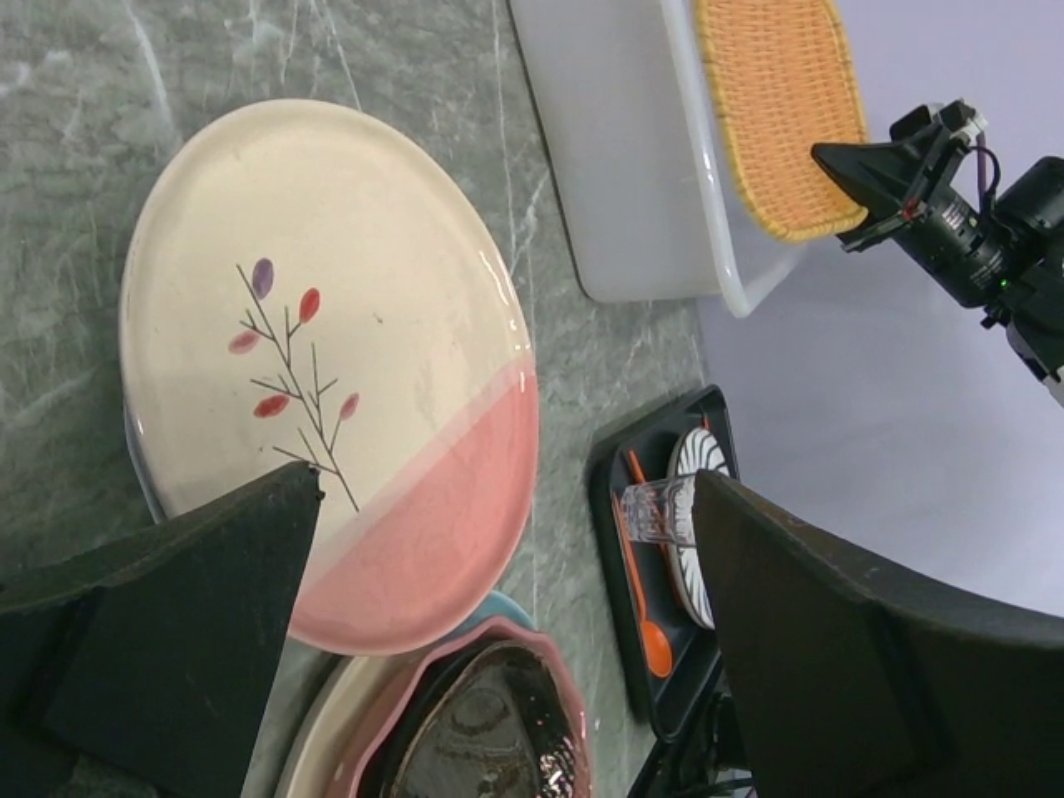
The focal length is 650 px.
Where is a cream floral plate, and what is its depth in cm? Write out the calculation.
Pixel: (323, 316)
Opposite edges: (273, 101), (384, 652)
Size in pixels = √((384 - 273)² + (652 - 101)²) = 562 px
Physical size ≈ 19.7 cm
Distance = focal length × physical size / size in pixels = 650 × 19.7 / 562 = 22.8 cm
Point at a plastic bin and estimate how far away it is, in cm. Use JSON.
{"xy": [659, 223], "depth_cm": 45.3}
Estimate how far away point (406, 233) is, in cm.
28.1
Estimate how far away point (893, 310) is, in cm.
72.6
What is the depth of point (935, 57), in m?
0.660
